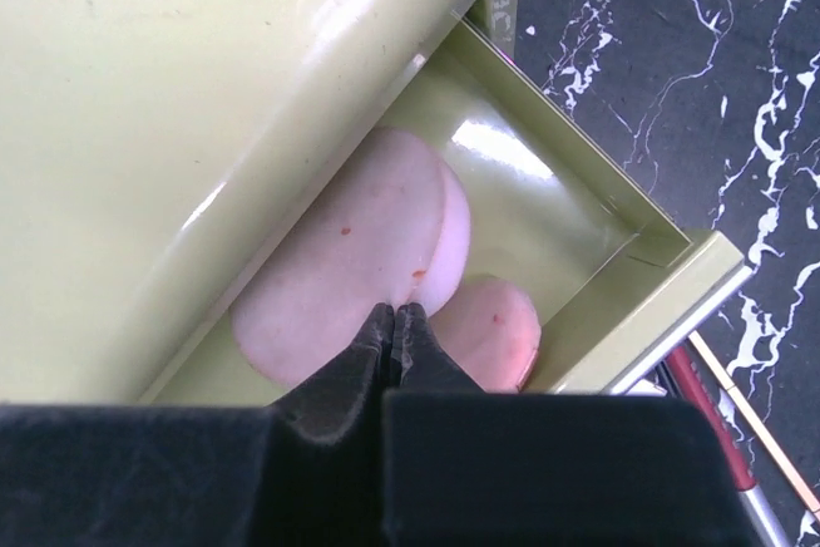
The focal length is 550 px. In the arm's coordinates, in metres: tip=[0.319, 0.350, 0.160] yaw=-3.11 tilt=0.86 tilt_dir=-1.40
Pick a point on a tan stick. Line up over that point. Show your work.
Tan stick: pixel (805, 493)
Going straight down, the gripper lands at: (451, 278)
Error right in the image ≈ 0.176 m
Error up in the image ≈ -0.108 m
Image right, in the arm's axes = (cos(yaw), sin(yaw)) = (cos(-3.11), sin(-3.11)) = (-1.000, -0.032)
Image up, in the arm's axes = (-sin(yaw), cos(yaw)) = (0.032, -1.000)
Move = error right × image right + error up × image up = 0.176 × (-1.000, -0.032) + (-0.108) × (0.032, -1.000) = (-0.179, 0.102) m
Target = tip + move = (0.319, 0.350) + (-0.179, 0.102) = (0.140, 0.452) m
Length of the move = √((-0.179)² + 0.102²) = 0.206 m
Lined up already (within 0.02 m)? 0.206 ≥ 0.02, so no
